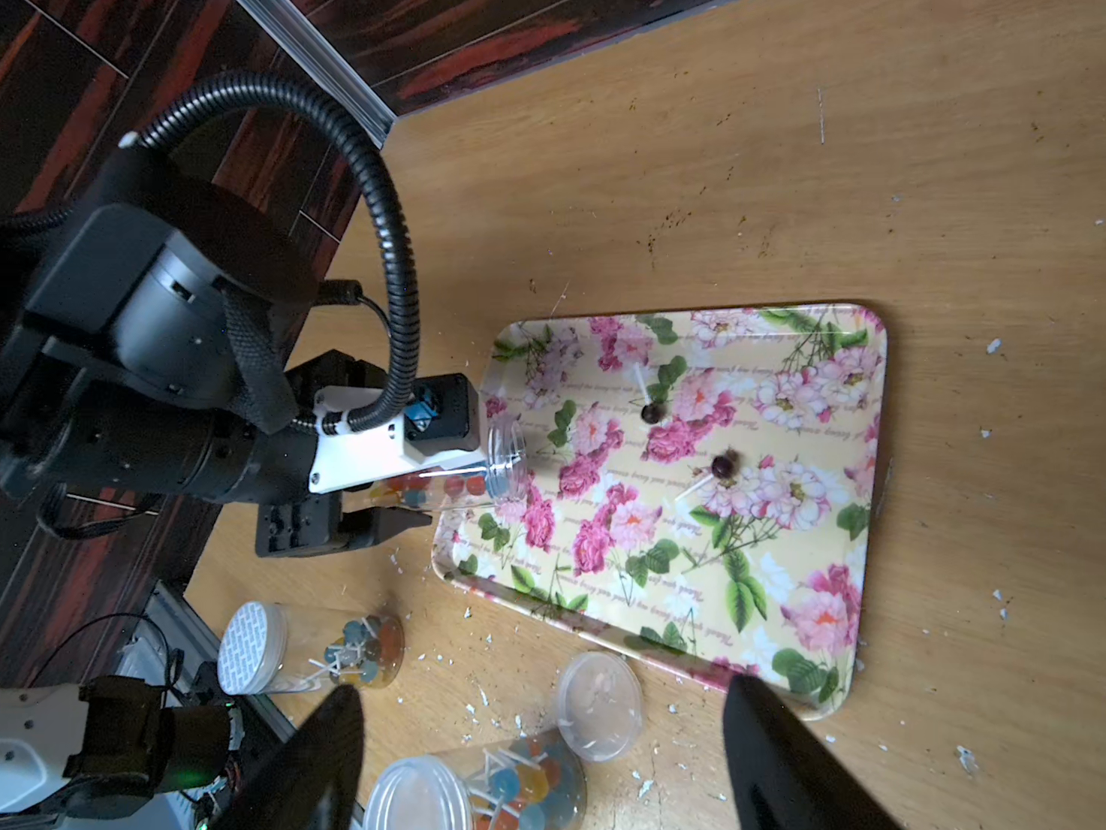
Please report the distance between the lens and the counter at (975, 209). Answer in a sentence. I'd say 281 mm.
Tell me which of the capped jar at (304, 653) and the tray at (700, 599) sits nearer to the lens. Answer in a sentence. The tray is nearer.
Estimate the physical length of the capped jar at (304, 653) from the picture. Answer in a sentence. I'd guess 130 mm.
